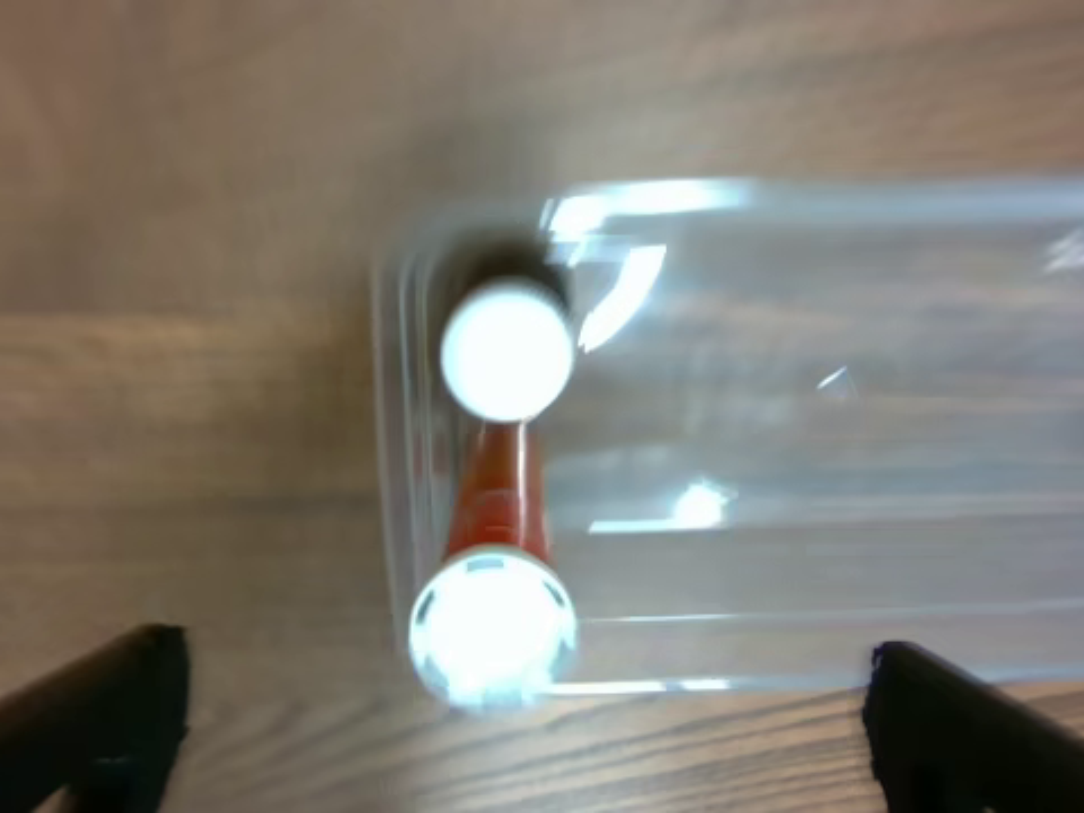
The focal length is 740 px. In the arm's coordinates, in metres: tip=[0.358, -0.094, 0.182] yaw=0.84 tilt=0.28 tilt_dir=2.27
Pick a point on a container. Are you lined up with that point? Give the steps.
Container: at (890, 430)
Where the gripper would land: (509, 533)
Error right in the image ≈ 0.154 m
Error up in the image ≈ -0.007 m, after correcting for the viewing angle (in raw pixels, the point is above the landing spot)
Image right, in the arm's axes = (cos(yaw), sin(yaw)) = (cos(0.84), sin(0.84)) = (0.667, 0.745)
Image up, in the arm's axes = (-sin(yaw), cos(yaw)) = (-0.745, 0.667)
Move = error right · image right + error up · image up = 0.154 · (0.667, 0.745) + (-0.007) · (-0.745, 0.667) = (0.108, 0.110) m
Goal = tip + move = (0.358, -0.094) + (0.108, 0.110) = (0.466, 0.016) m
Distance to move = √(0.108² + 0.110²) = 0.154 m
Lined up (within 0.02 m)? 0.154 ≥ 0.02, so no
